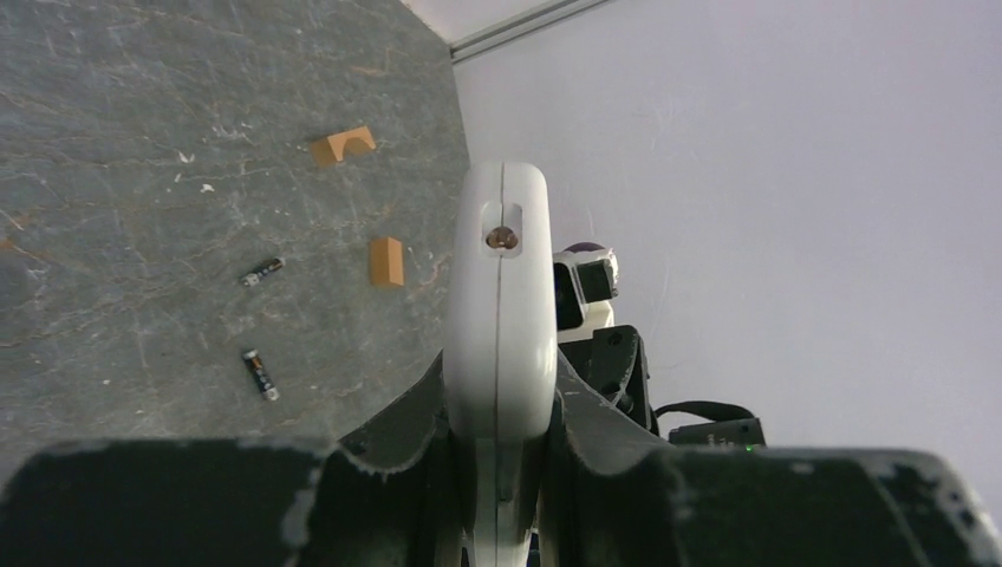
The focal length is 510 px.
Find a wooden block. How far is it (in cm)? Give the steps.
Location: (384, 247)
Opposite edges: (386, 238), (386, 286)
Apparent size = 286 - 238 = 48 px
True size ≈ 5.2 cm
Depth = focal length * true size / apparent size = 510 * 5.2 / 48 = 55.2 cm
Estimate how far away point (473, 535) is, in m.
0.104
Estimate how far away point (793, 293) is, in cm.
73.1
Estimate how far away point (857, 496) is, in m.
0.033
